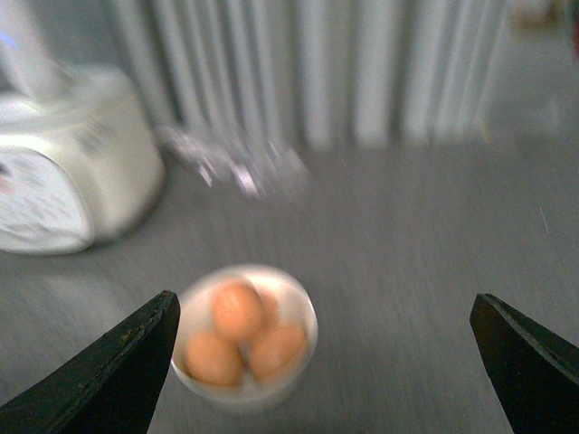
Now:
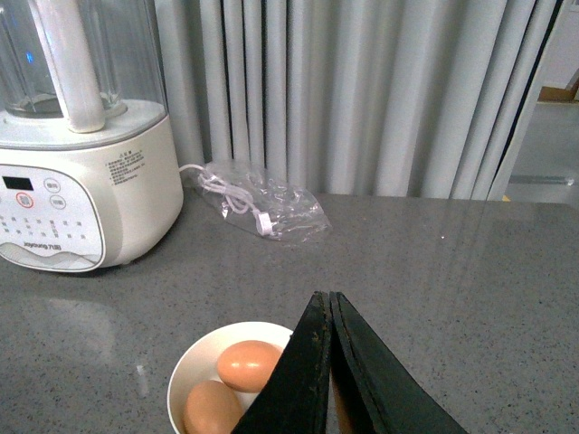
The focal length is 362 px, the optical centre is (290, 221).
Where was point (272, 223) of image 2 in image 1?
[255, 184]
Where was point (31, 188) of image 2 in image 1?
[5, 171]
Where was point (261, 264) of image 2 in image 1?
[248, 222]
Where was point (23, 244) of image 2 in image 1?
[7, 229]
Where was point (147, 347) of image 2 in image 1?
hidden
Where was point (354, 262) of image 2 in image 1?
[338, 211]
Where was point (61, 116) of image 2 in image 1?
[23, 93]
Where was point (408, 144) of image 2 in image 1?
[382, 88]
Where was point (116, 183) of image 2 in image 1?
[90, 156]
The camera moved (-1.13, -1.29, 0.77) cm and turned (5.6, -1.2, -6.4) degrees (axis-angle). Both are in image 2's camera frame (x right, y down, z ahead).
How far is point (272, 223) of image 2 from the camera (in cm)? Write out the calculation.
In image 1: (255, 184)
Lens distortion: small
With the camera's turn undone = (255, 184) rotated by (-5.6, 1.2, 6.4) degrees = (265, 216)
Parallax in x = 265 − 272 = -7 px, too small to triangulate
Depth ≈ 51.3 cm
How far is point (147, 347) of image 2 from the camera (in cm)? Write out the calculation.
In image 1: hidden, so can't triangulate
Depth ≈ 35.1 cm
